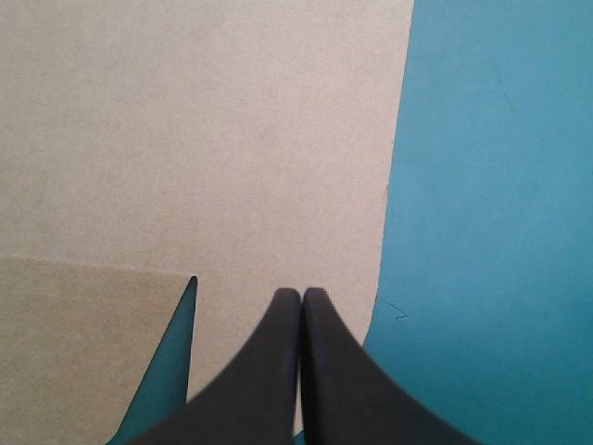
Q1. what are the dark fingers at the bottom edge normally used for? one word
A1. gripping

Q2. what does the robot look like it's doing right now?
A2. It seems to be moving its closed gripper over some flat brown, cardboard-like material, maybe to handle it.

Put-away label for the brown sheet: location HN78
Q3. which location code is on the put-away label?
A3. The label gives location HN78.

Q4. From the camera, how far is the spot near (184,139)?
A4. The camera is 24.5 centimeters from the spot near (184,139).

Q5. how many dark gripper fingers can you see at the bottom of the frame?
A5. There are two dark fingers, side by side.

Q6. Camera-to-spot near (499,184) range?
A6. 27.2 centimeters, roughly.

